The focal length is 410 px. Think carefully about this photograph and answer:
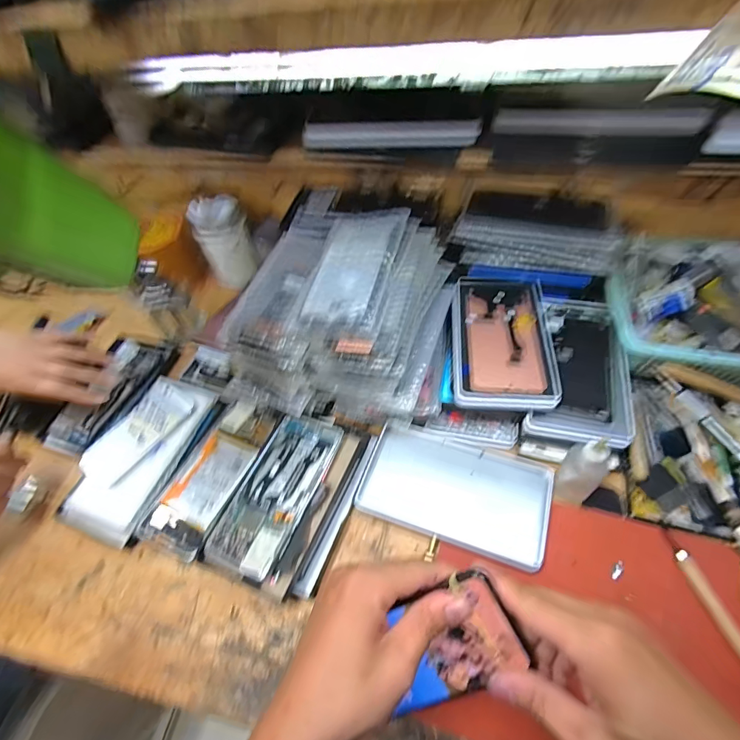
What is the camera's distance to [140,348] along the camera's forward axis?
0.584 m

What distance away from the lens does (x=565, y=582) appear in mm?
369

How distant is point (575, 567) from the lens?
1.236 ft

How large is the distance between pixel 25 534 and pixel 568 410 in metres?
0.604

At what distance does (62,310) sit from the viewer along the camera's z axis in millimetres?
670

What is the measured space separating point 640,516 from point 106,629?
0.517 m

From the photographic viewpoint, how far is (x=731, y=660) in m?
0.323

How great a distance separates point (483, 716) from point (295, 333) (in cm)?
35.3

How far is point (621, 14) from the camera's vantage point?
12.9cm

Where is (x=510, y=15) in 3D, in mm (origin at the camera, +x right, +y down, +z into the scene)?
(46, -116, 135)

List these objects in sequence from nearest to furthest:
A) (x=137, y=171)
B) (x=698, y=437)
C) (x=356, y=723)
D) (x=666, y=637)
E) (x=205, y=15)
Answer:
1. (x=205, y=15)
2. (x=356, y=723)
3. (x=666, y=637)
4. (x=698, y=437)
5. (x=137, y=171)

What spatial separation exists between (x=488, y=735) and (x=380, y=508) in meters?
0.193

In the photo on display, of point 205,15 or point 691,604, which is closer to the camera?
point 205,15

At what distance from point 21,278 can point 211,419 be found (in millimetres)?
460

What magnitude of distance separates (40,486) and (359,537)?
37.6 cm

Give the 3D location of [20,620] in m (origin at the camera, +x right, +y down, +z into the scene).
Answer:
(-0.329, 0.236, 0.391)

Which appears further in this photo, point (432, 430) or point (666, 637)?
point (432, 430)

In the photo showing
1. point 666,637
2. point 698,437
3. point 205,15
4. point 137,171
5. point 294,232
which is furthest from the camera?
point 137,171

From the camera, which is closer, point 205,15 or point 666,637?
point 205,15

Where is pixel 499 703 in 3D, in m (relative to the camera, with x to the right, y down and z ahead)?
(0.101, 0.261, 0.324)

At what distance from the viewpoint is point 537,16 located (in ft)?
0.439

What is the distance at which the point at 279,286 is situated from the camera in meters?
0.451

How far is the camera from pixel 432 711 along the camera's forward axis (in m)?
0.329
